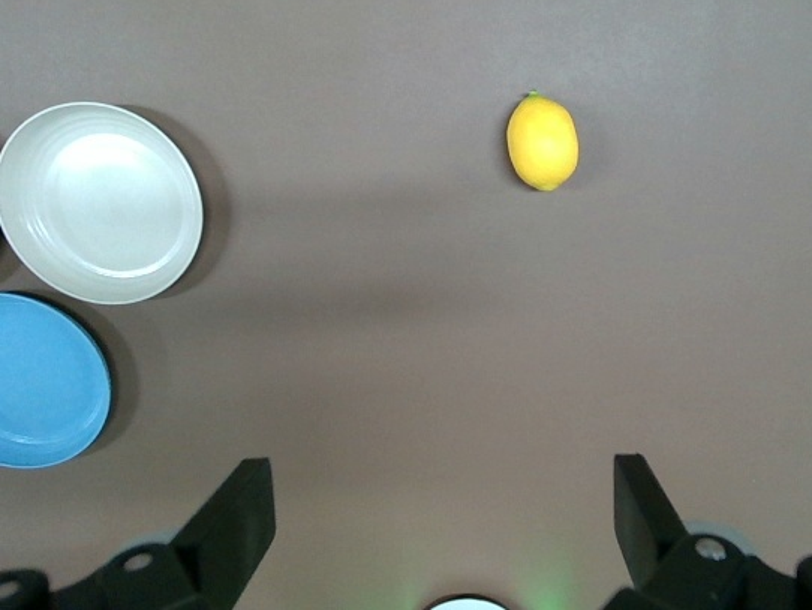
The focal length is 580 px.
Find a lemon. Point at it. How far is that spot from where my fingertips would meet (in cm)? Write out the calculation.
Where the fingertips would meet: at (445, 463), depth ~ 16.4 cm
Lemon: at (541, 131), depth ~ 51.1 cm
Ahead = object depth - fingertip depth = 51.1 - 16.4 = 34.7 cm
Right of the fingertips ~ 6.2 cm
Down from the fingertips ~ -16.7 cm
Total distance = sqrt(ahead**2 + right**2 + down**2) = sqrt(34.7**2 + 6.2**2 + (-16.7)**2) = 39.0 cm
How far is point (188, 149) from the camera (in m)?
0.569
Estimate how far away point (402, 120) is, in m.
0.563
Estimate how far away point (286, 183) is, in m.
0.578
